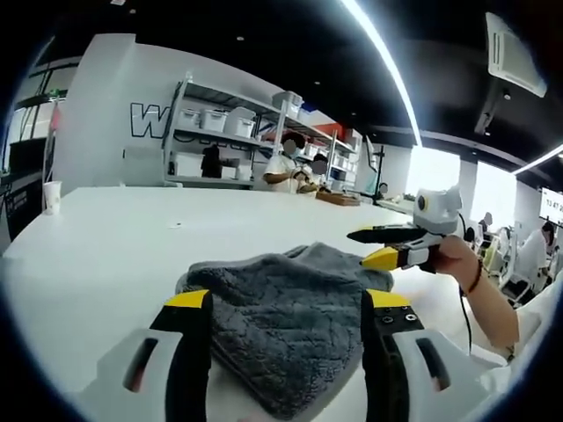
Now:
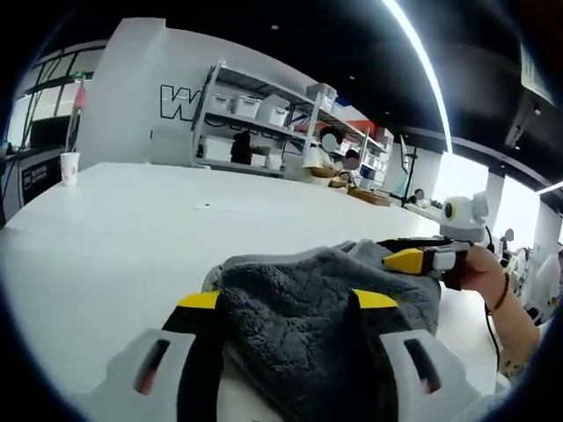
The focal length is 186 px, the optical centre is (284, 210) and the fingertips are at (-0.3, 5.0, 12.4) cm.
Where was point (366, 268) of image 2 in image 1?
[305, 268]
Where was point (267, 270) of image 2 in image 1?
[218, 271]
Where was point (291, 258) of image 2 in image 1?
[240, 263]
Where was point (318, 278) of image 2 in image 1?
[262, 277]
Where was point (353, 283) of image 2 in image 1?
[291, 281]
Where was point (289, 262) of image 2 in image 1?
[237, 266]
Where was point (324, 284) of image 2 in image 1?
[267, 282]
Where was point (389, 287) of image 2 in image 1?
[326, 282]
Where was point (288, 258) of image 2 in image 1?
[238, 263]
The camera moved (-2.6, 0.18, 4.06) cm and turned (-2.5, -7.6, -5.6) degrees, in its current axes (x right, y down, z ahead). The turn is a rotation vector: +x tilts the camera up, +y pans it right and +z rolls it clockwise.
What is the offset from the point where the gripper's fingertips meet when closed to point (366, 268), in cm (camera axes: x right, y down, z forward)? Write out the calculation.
Same point in image 1: (305, 268)
Lens distortion: too large to triangulate
Depth by eye ≈ 14.7 cm
Right of the camera ≈ 7.2 cm
Down from the camera ≈ 5.1 cm
From the fingertips = (right, down, depth) - fingertips = (7.2, 5.1, 14.7) - (-0.3, 5.0, 12.4) = (7.5, 0.1, 2.3) cm
Between the fingers? no
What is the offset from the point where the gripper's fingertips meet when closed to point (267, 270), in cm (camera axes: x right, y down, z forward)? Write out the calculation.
Same point in image 1: (218, 271)
Lens distortion: too large to triangulate
Depth by eye ≈ 11.3 cm
Right of the camera = (x - centre x) × depth / focal length = (267 - 284) × 11.3 / 186 = -1.0 cm
Down from the camera = (y - centre y) × depth / focal length = (270 - 210) × 11.3 / 186 = 3.6 cm
From the fingertips = (right, down, depth) - fingertips = (-1.0, 3.6, 11.3) - (-0.3, 5.0, 12.4) = (-0.7, -1.4, -1.1) cm
Between the fingers? maybe
